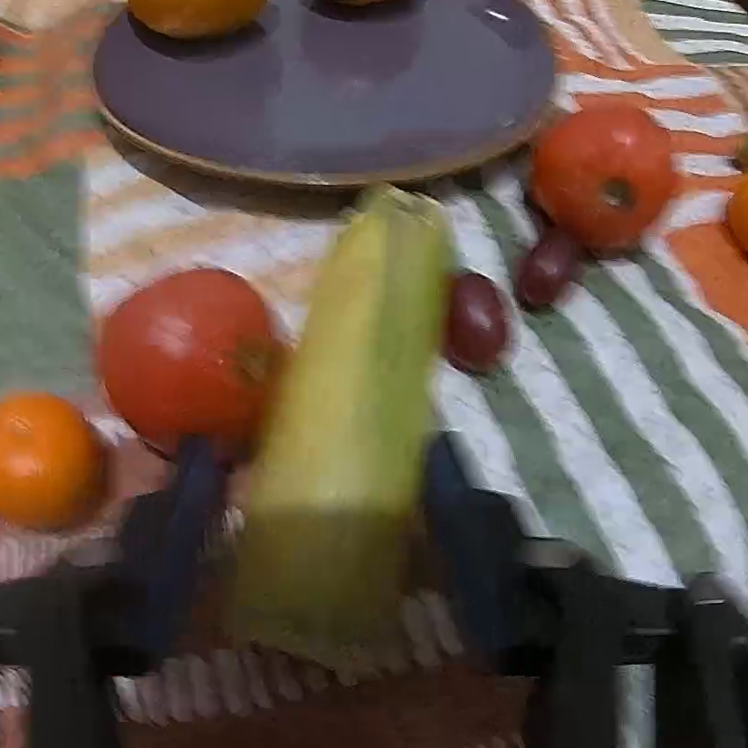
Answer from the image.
> Before I pick it up, is the yellow-green husked corn wider than 3.2 inches?
[A] Yes
[B] No
[B] No
> Given the yellow-green husked corn and the purple plate, return the one farther from the camera.
[A] the yellow-green husked corn
[B] the purple plate
[B] the purple plate
> Now find how far the yellow-green husked corn located at (359,375) is from the purple plate located at (322,93).
[A] 3.5 inches
[B] 5.2 inches
[B] 5.2 inches
